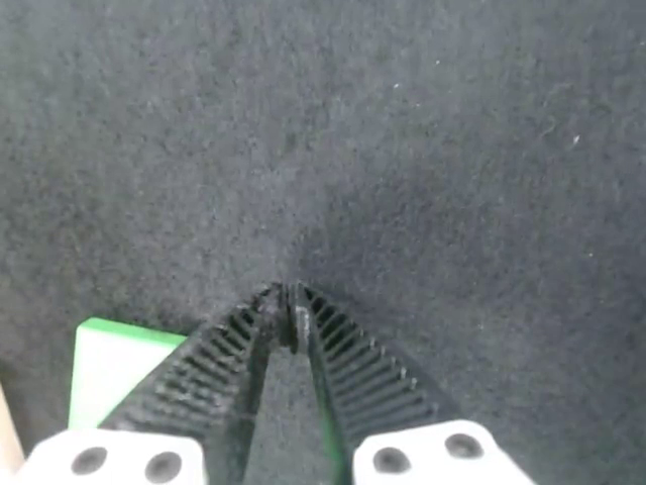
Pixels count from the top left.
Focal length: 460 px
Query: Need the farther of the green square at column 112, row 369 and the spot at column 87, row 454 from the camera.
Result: The green square at column 112, row 369.
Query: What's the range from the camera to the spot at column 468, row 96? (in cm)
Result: 11.6 cm.
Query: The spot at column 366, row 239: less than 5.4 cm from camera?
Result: No.
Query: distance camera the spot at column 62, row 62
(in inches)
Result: 4.7 in.
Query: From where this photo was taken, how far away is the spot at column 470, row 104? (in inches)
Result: 4.6 in.
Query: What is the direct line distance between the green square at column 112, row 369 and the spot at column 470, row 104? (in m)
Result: 0.118 m.
